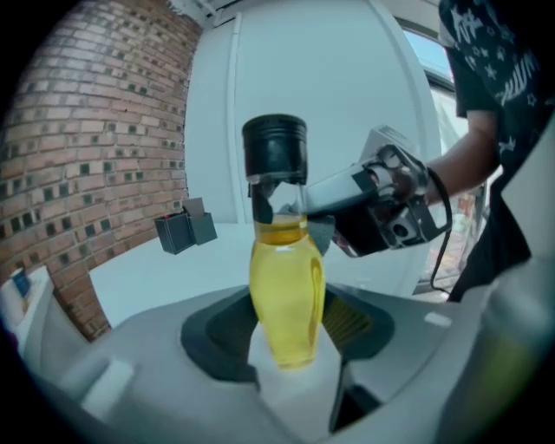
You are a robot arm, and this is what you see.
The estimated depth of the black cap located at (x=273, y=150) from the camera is 0.051 metres.
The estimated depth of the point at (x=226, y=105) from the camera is 0.506 metres.
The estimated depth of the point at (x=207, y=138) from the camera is 0.596 metres.
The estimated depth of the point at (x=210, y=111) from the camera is 0.550 metres.
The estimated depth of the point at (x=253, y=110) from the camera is 0.512 metres.
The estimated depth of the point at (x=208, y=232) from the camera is 0.435 metres.
